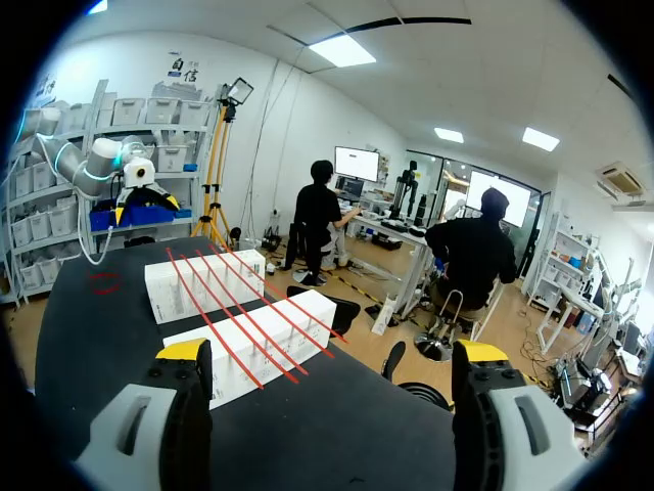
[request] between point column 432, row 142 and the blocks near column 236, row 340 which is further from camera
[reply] Point column 432, row 142
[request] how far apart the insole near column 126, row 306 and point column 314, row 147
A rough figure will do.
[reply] Insole not visible
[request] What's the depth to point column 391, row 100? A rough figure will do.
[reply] 2.9 meters
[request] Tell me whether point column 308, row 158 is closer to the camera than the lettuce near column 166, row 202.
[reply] Lettuce not found
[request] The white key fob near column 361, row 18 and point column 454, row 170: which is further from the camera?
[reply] Not in frame
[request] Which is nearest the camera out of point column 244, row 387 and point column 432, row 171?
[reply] Point column 244, row 387
